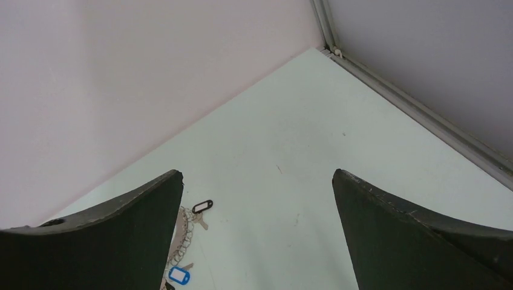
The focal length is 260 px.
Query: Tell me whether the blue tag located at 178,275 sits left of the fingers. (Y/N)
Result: Y
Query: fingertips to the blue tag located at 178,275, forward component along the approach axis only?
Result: 3.3 cm
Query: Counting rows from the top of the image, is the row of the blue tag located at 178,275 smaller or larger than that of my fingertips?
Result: larger
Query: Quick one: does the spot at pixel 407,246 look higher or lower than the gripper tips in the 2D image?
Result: lower
